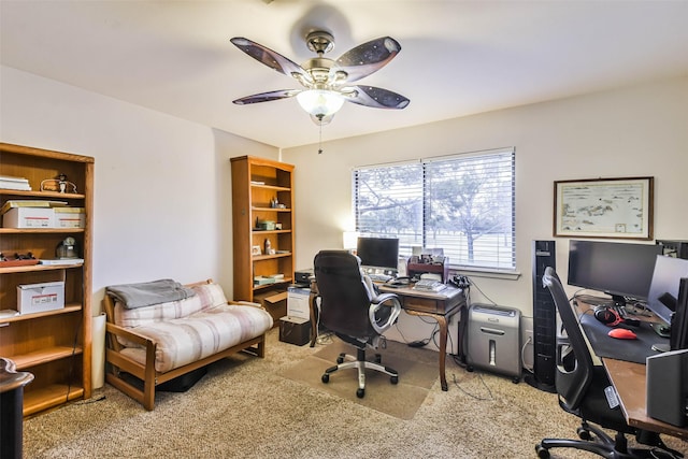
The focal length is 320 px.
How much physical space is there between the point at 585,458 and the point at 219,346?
8.31 ft

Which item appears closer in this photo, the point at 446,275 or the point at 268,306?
the point at 446,275

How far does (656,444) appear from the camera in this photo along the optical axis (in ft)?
6.05

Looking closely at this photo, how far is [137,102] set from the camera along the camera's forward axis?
2.89m

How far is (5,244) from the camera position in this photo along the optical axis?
7.53 ft

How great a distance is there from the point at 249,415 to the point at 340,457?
74 cm

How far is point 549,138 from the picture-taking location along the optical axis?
2803 mm

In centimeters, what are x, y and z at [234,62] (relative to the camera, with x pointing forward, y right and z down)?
(215, -72, -111)

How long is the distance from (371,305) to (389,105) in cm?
144

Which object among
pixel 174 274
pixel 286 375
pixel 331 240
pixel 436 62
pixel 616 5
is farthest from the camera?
pixel 331 240

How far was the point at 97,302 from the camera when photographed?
2754 mm

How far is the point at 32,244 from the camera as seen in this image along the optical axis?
2.41 meters

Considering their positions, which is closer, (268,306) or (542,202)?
(542,202)

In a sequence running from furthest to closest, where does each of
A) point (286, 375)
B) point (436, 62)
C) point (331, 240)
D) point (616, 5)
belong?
point (331, 240) → point (286, 375) → point (436, 62) → point (616, 5)

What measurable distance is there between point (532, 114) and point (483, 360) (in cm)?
221

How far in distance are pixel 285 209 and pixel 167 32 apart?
2654 mm

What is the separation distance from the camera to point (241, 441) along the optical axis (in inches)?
77.3

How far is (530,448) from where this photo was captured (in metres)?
1.87

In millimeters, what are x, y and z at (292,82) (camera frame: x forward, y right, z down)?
(2443, -385, -1110)

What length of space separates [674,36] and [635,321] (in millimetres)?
1651

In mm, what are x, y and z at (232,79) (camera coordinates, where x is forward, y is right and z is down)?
(2395, -822, -1111)

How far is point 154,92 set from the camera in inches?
105

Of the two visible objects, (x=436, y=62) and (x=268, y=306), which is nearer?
(x=436, y=62)
